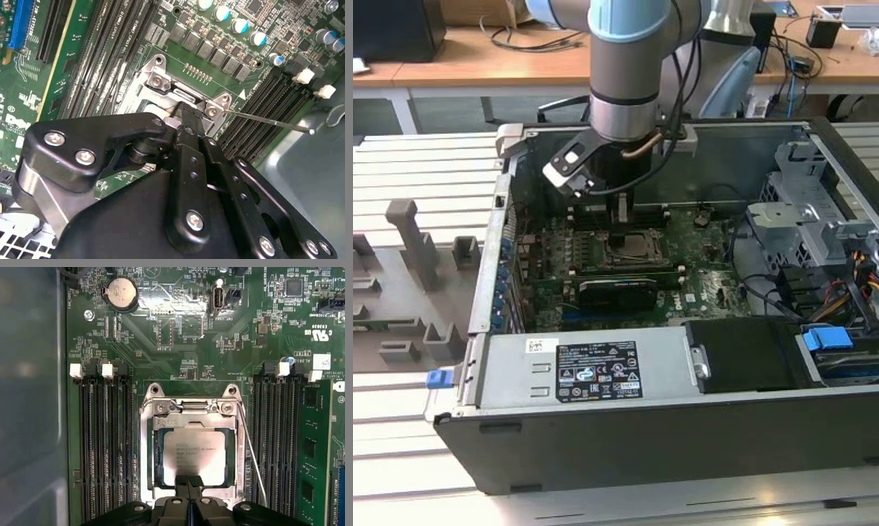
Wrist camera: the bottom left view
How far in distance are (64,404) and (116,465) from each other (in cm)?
5.7

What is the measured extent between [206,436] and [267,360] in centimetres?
7.1

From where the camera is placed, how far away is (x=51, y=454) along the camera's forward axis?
14.9 centimetres

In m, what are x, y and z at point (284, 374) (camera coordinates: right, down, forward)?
(0.074, -0.015, 0.150)

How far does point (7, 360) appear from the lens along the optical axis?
0.357ft

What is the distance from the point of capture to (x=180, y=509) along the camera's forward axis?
103 millimetres

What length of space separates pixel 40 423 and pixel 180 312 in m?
0.12

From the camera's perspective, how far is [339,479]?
0.566 ft

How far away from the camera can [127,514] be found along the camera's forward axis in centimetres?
10.0

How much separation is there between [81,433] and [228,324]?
13.2 centimetres

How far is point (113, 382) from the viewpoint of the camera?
6.17 inches

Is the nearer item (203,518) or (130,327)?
(203,518)

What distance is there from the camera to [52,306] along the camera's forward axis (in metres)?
0.15

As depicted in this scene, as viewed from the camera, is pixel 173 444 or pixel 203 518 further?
pixel 173 444

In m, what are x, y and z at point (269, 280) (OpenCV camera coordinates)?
(0.070, -0.084, 0.165)

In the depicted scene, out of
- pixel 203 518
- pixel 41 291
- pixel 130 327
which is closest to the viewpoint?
pixel 203 518

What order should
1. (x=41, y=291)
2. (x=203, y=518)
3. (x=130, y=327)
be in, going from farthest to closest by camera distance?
(x=130, y=327) > (x=41, y=291) > (x=203, y=518)

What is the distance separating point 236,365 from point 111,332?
0.09m

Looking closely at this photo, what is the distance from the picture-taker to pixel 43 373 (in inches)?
5.53

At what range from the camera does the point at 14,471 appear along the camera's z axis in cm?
11.3

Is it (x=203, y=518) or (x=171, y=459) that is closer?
(x=203, y=518)

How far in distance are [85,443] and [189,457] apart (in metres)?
0.08

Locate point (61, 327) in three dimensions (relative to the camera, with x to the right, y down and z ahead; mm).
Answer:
(-78, -48, 160)
